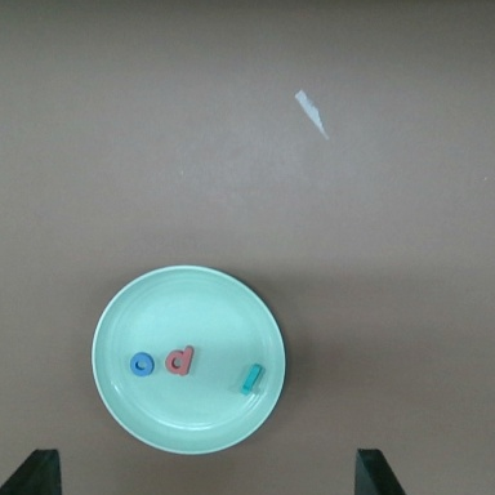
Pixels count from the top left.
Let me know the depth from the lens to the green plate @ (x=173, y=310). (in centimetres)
52.4 centimetres.
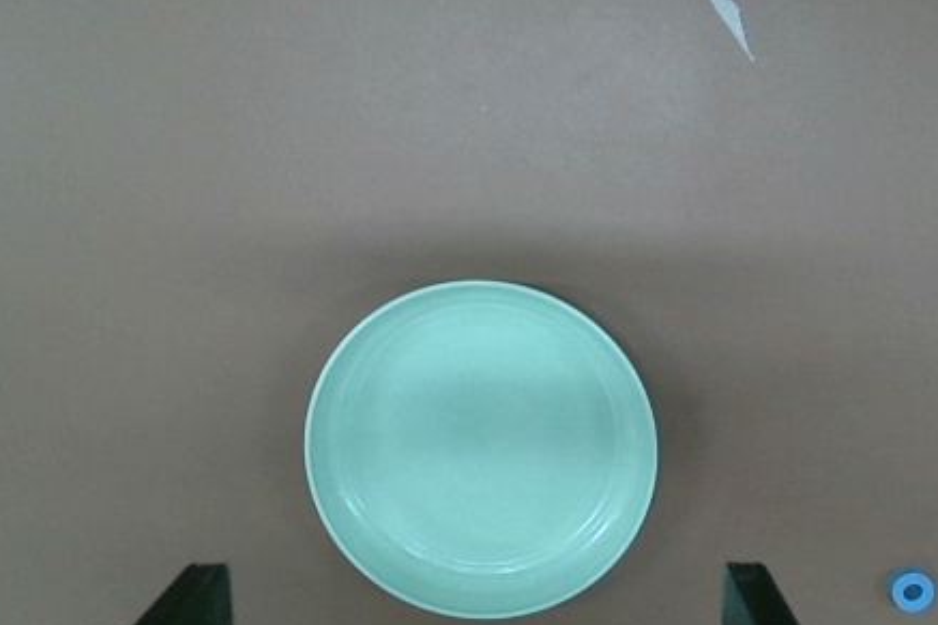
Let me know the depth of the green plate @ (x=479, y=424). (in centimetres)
48.6 centimetres.
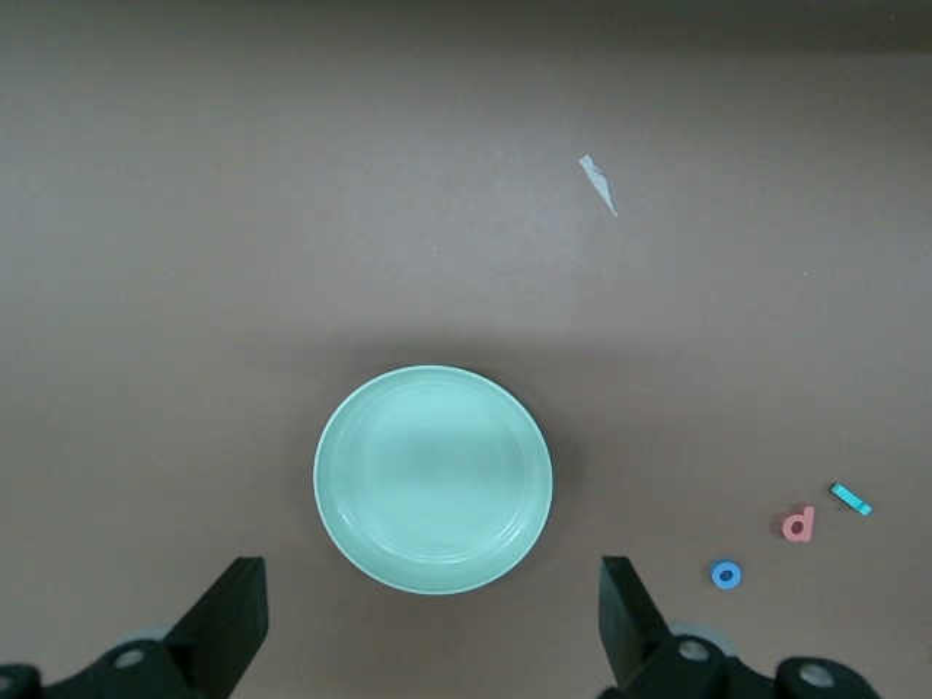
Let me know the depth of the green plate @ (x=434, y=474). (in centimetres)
48.7 centimetres.
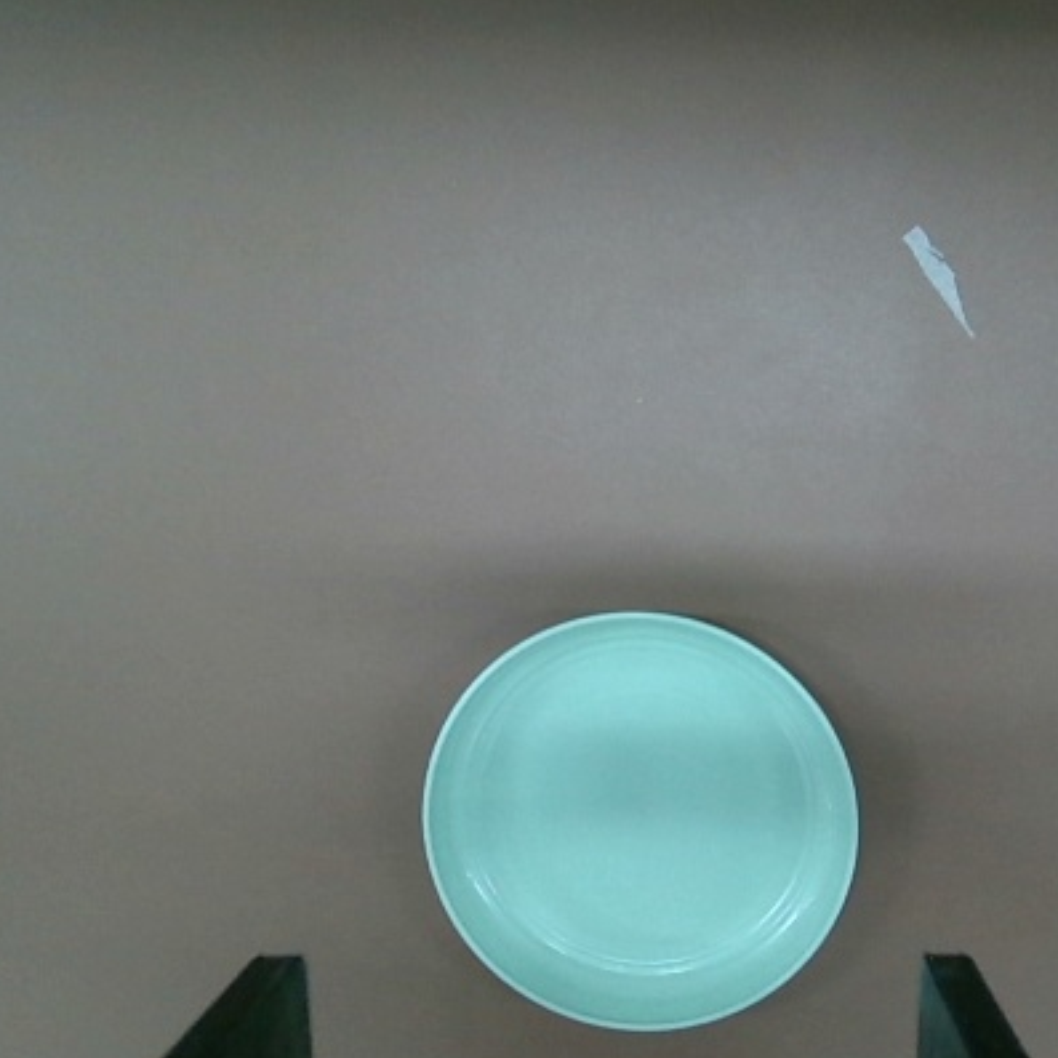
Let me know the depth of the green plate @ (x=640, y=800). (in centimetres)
48.9 centimetres.
